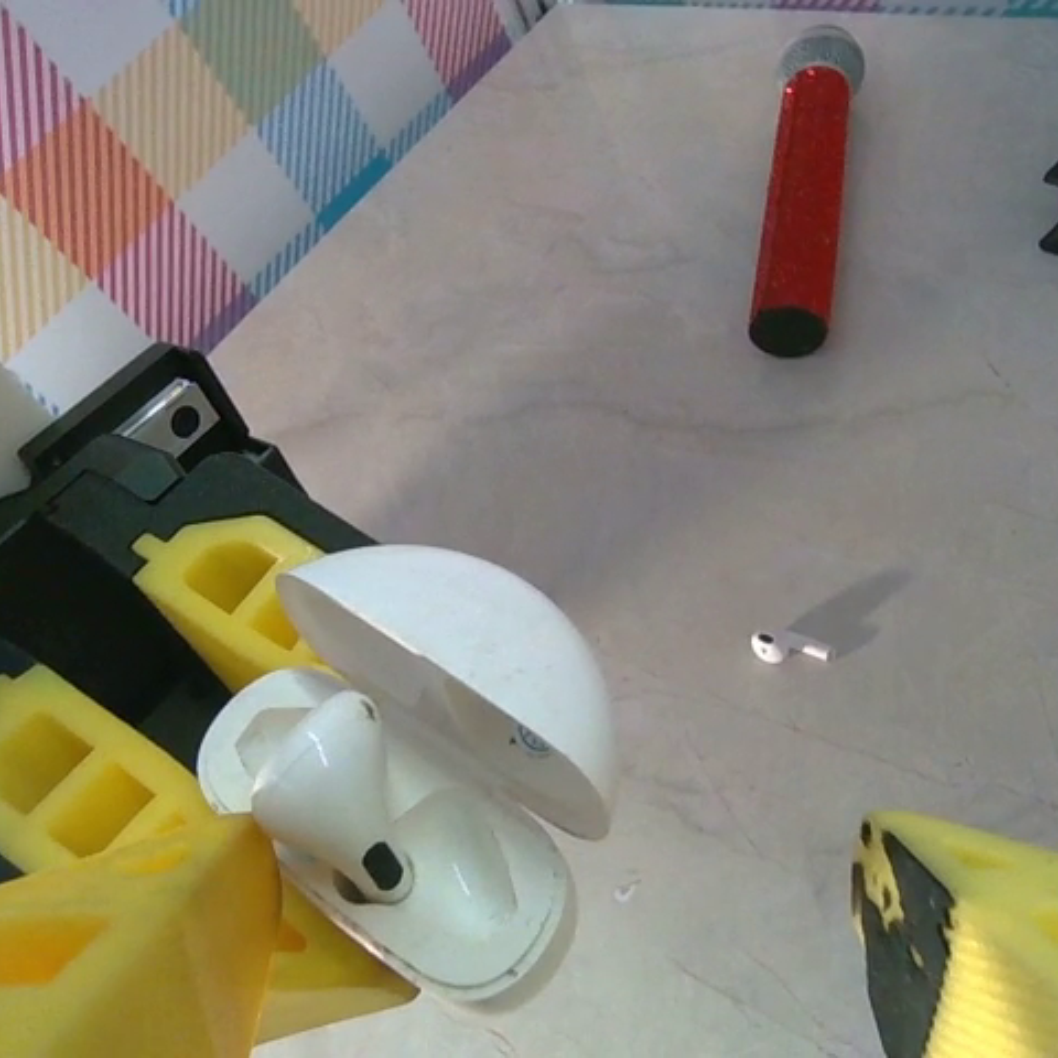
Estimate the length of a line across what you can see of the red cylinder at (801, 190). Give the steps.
Physical span ~ 4.0 cm
Opposite edges: (767, 186), (842, 195)
Span in pixels = sqrt((842 - 767)**2 + (195 - 186)**2) = 76 px
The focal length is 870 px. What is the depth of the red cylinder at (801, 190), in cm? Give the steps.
Depth = focal length * physical span / span in pixels = 870 * 4.0 / 76 = 45.8 cm
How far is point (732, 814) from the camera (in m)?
0.335
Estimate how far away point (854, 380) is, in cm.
42.3
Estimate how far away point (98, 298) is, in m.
0.650
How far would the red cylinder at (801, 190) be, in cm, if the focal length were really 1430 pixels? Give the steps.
Depth = focal length * physical span / span in pixels = 1430 * 4.0 / 76 = 75.3 cm
